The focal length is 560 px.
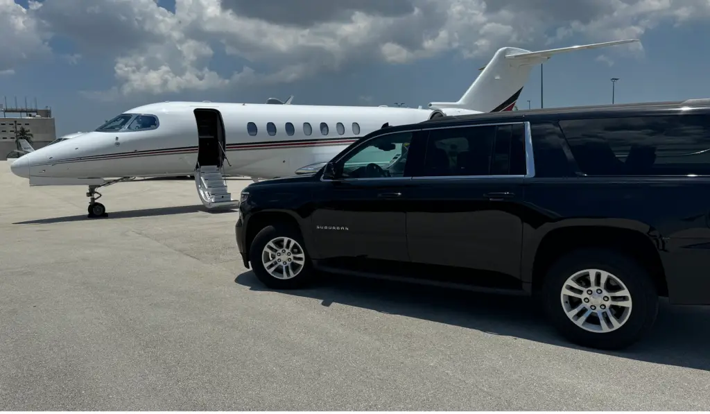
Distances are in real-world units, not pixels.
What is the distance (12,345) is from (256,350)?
2016mm

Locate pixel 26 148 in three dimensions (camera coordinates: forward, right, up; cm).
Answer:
(6656, -3935, 697)

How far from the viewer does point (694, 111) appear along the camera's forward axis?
4211 mm

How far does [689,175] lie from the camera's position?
13.5 feet

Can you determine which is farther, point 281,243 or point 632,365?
point 281,243

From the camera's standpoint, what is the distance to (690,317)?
17.2 ft

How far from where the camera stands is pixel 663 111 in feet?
14.2

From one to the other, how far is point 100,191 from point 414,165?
20.0 meters

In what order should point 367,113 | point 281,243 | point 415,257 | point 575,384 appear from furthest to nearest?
1. point 367,113
2. point 281,243
3. point 415,257
4. point 575,384

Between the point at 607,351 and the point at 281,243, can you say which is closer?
the point at 607,351

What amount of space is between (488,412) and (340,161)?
328 centimetres

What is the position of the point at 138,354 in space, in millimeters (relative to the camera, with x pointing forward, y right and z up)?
(4332, -1686, -1144)

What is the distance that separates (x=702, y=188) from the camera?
13.0 feet

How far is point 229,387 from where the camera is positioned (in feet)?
12.2

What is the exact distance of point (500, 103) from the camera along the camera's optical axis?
22.5m

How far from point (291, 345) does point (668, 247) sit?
2972 mm

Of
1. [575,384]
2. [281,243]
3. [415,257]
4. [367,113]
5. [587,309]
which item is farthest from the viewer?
[367,113]

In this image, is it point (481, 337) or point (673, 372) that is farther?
point (481, 337)

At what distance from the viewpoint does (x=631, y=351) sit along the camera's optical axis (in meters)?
4.38

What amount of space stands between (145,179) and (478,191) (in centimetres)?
2611

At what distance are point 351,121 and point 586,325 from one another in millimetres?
14367

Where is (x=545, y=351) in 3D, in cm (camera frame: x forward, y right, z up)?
(438, 150, -114)

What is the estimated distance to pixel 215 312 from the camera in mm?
5457
